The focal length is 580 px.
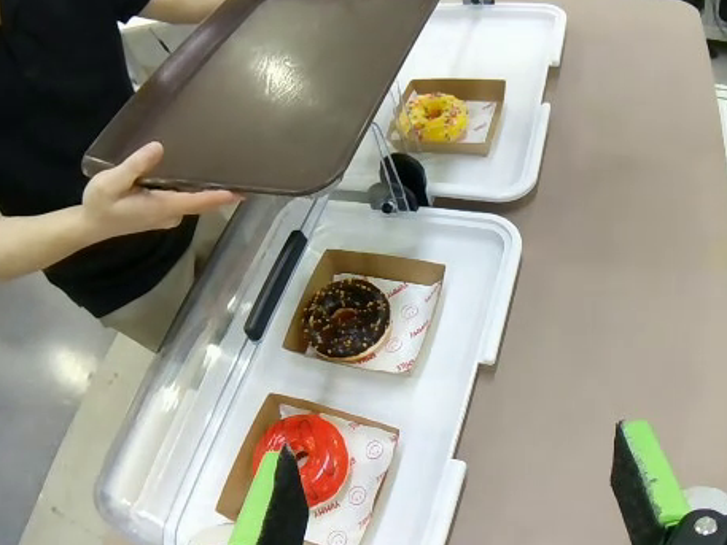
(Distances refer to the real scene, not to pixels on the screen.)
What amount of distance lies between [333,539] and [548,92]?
2.104 feet

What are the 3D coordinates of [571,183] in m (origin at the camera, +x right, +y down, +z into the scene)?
(0.250, -0.108, 0.657)

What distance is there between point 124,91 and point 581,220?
60.7 centimetres

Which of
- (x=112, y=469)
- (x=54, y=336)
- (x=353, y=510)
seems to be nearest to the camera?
(x=112, y=469)

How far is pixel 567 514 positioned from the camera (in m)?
0.447

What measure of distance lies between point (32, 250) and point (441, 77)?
0.606 meters

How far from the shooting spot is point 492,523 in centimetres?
45.9

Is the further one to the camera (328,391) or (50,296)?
(50,296)

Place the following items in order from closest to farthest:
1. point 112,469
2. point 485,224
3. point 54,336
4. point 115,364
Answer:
point 112,469 → point 485,224 → point 115,364 → point 54,336

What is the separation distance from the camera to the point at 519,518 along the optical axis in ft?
1.493

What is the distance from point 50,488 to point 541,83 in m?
1.739

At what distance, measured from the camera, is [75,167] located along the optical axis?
0.658m

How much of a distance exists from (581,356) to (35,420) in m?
1.835

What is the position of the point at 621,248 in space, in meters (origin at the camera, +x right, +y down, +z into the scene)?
(0.282, -0.027, 0.589)

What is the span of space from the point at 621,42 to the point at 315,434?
0.748 meters

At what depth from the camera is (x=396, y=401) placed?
542mm

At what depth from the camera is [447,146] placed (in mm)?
709

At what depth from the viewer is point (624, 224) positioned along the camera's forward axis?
0.605m

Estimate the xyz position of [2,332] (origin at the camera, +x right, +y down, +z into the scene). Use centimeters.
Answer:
(-146.8, 23.7, 201.1)

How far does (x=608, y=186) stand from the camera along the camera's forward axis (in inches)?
25.32

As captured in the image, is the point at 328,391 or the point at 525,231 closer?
the point at 328,391

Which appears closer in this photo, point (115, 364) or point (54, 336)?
point (115, 364)

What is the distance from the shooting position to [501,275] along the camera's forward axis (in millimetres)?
580
